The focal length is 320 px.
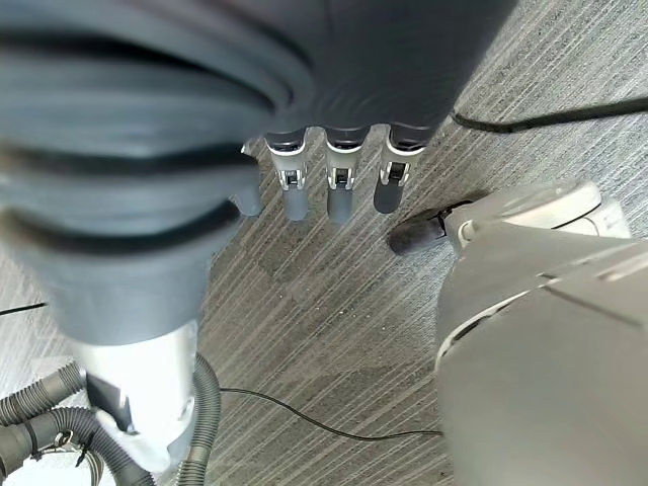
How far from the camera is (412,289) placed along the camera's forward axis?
0.615 m

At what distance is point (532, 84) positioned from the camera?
488 millimetres

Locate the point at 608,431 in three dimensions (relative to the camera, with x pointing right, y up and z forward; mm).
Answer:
(89, -51, 94)

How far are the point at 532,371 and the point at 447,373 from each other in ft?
0.158

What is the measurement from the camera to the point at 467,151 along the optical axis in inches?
21.11

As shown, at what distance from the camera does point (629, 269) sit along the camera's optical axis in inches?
5.32

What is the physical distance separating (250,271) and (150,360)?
0.657 metres

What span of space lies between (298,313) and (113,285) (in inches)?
25.99

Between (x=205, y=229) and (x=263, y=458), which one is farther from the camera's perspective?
(x=263, y=458)

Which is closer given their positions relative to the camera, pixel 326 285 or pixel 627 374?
pixel 627 374

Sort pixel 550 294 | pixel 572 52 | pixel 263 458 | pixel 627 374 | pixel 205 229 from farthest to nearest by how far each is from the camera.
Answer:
pixel 263 458 → pixel 572 52 → pixel 550 294 → pixel 627 374 → pixel 205 229

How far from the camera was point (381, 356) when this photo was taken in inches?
26.32

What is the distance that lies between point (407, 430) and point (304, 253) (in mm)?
441

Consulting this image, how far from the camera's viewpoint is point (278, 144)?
142 millimetres

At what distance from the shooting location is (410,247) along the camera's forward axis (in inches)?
22.46

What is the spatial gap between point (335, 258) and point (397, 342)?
21.2cm

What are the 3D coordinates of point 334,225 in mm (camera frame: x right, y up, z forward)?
(51, 71, 633)

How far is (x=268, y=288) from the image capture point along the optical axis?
2.347 ft

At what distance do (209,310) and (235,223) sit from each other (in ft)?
2.495

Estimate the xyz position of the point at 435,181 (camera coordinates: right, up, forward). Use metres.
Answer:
(0.224, 0.140, 0.562)

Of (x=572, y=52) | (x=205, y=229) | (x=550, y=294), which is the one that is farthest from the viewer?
(x=572, y=52)

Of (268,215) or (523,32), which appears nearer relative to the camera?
(523,32)

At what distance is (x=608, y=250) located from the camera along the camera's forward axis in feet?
0.518
